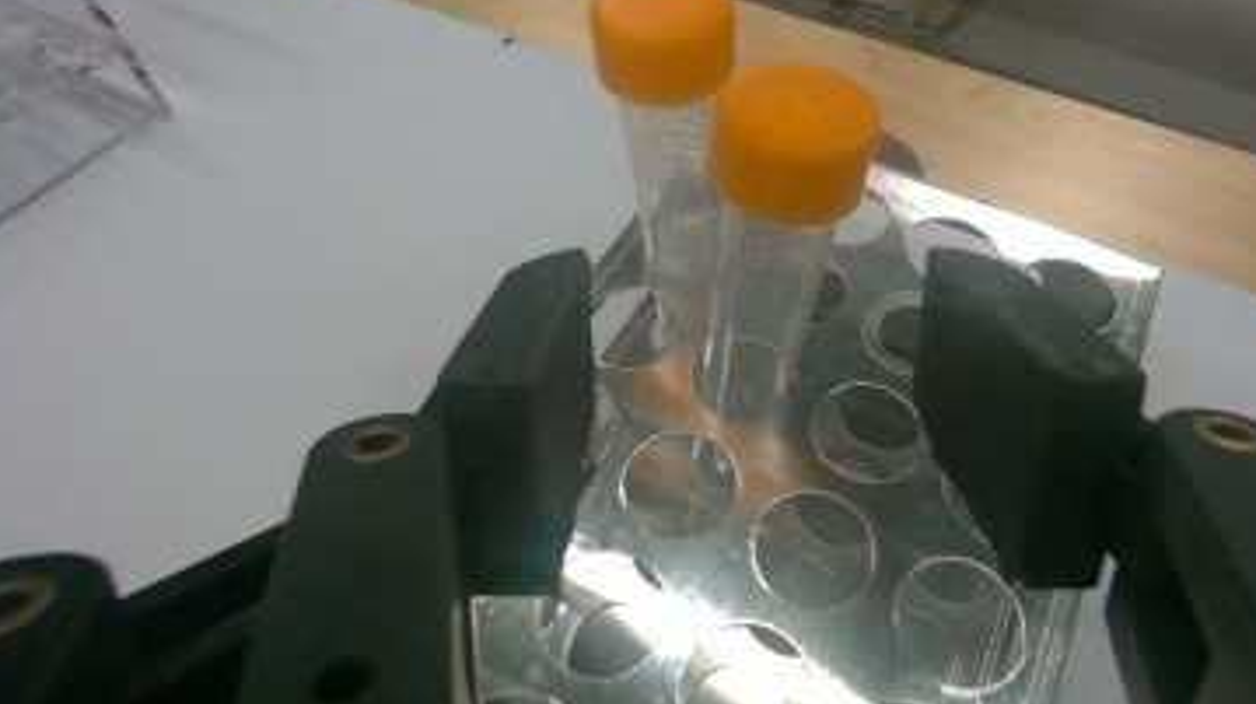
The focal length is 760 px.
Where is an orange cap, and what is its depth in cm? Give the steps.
Pixel: (662, 5)
Endpoints: (593, 35), (732, 35)
Size in the image = 732 − 593 = 139 px
Actual size ≈ 2.0 cm
Depth = focal length × actual size ÷ size in the image = 760 × 2.0 ÷ 139 = 10.9 cm
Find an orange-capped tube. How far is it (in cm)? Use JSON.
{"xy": [799, 117], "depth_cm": 9.3}
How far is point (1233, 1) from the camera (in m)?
1.585
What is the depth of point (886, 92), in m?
0.332
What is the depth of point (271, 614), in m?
0.053
